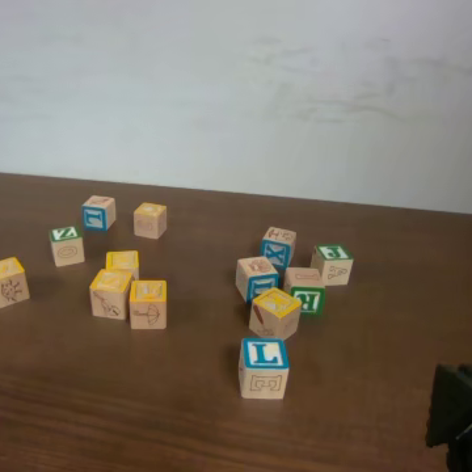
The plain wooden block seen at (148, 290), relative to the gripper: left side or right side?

left

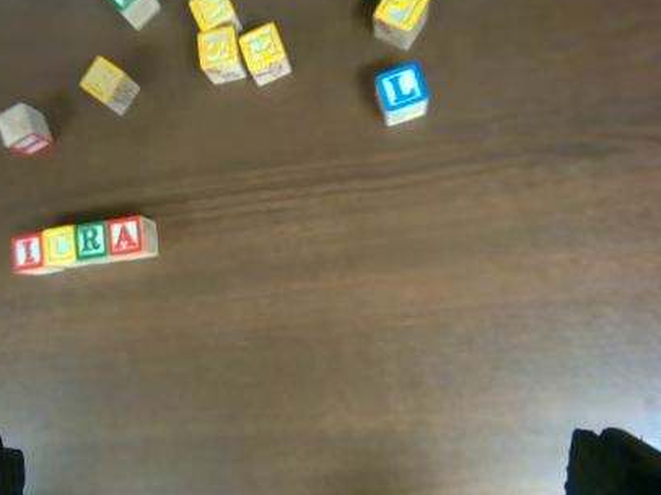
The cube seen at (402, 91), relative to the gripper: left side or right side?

right

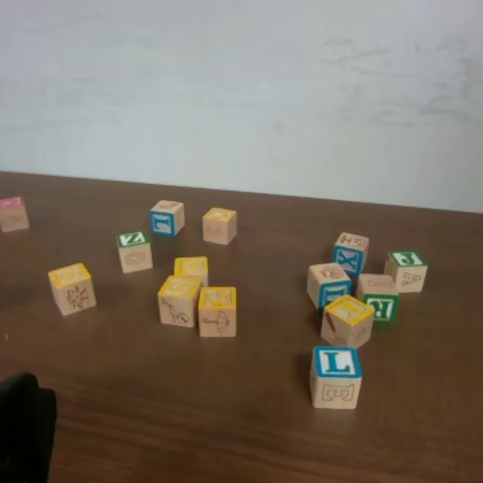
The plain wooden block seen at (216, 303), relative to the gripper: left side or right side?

left

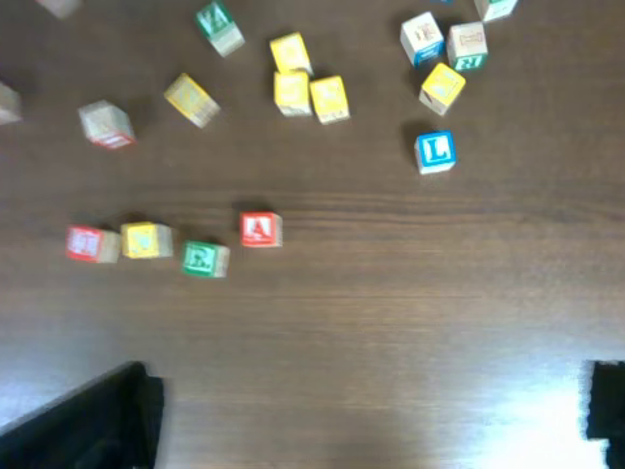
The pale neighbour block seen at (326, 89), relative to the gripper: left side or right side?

left

